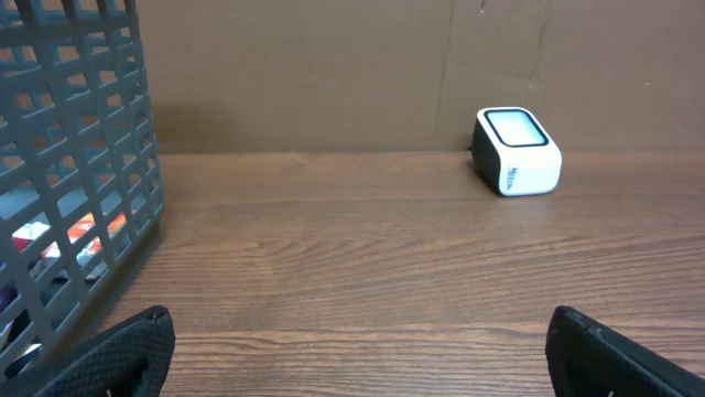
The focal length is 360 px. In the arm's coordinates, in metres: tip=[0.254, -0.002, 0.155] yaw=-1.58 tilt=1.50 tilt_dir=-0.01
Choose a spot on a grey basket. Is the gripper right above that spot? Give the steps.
Grey basket: at (79, 161)
Spot straight below the gripper: below the picture
Offset right in the picture ≈ -0.181 m
Offset up in the picture ≈ 0.152 m
Picture right, in the arm's axes = (cos(yaw), sin(yaw)) = (cos(-1.58), sin(-1.58)) = (-0.009, -1.000)
Picture up, in the arm's axes = (-sin(yaw), cos(yaw)) = (1.000, -0.009)
Move = offset right * picture right + offset up * picture up = -0.181 * (-0.009, -1.000) + 0.152 * (1.000, -0.009) = (0.154, 0.180) m
New position = tip + move = (0.254, -0.002) + (0.154, 0.180) = (0.408, 0.178) m
Length of the move = sqrt(0.154^2 + 0.180^2) = 0.237 m
Lined up (within 0.02 m)? 0.237 >= 0.02, so no
